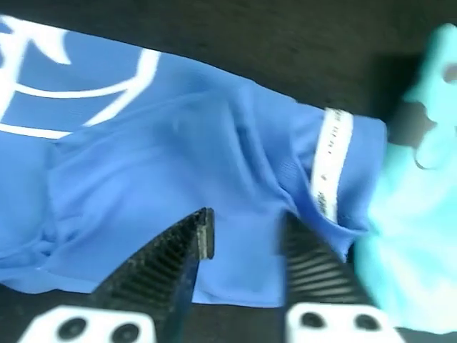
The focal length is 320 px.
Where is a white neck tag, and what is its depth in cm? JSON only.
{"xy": [330, 164], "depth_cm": 14.6}
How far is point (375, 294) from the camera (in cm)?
16.4
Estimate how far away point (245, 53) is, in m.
0.164
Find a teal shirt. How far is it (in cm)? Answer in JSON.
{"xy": [421, 207], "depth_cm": 16.1}
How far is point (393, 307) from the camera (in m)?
0.160
